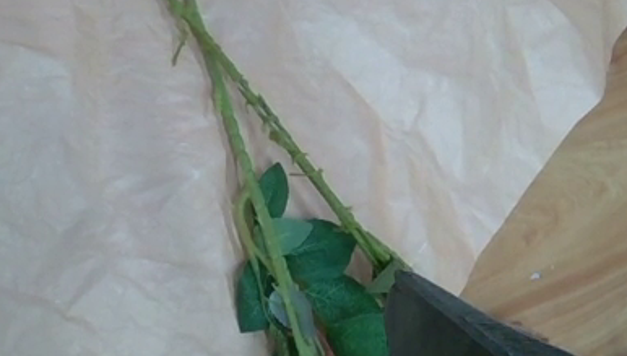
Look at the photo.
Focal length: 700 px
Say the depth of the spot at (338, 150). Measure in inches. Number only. 15.2
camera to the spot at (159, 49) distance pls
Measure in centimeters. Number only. 34.0
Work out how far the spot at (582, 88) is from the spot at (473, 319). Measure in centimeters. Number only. 37.5
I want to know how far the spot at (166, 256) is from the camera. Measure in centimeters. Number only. 32.4
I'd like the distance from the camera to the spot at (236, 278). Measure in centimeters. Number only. 34.2
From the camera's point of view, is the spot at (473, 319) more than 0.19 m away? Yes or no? no
